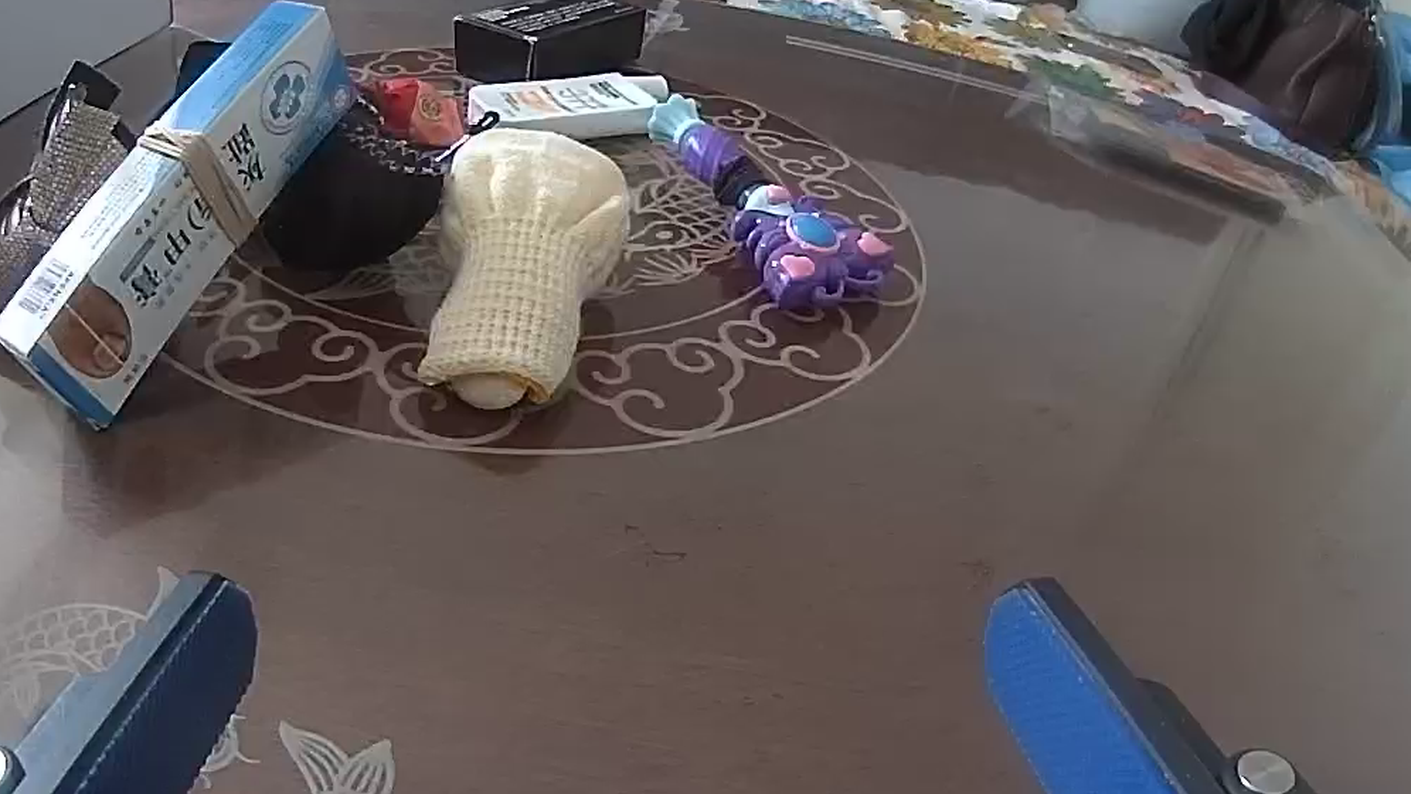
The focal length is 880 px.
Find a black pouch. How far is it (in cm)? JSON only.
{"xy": [353, 202], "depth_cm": 27.0}
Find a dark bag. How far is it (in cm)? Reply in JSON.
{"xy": [1295, 38], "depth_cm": 94.0}
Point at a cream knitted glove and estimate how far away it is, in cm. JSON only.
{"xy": [516, 244], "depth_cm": 25.7}
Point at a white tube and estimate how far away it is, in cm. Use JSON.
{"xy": [573, 105], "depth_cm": 40.5}
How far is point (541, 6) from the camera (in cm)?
47.5
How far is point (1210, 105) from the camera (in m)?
0.971
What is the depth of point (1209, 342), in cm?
33.0
